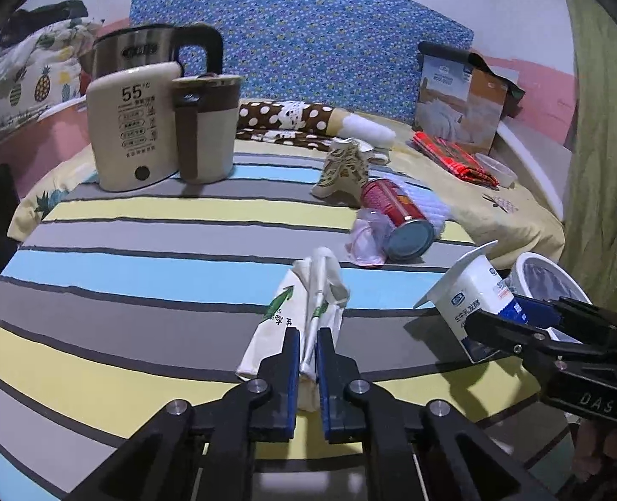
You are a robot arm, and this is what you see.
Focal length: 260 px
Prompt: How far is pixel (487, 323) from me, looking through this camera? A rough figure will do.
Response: ~5 in

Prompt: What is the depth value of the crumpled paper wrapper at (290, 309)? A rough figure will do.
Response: ~5 in

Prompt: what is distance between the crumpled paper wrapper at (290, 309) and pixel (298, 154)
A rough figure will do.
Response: ~23 in

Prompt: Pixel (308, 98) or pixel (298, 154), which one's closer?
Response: pixel (298, 154)

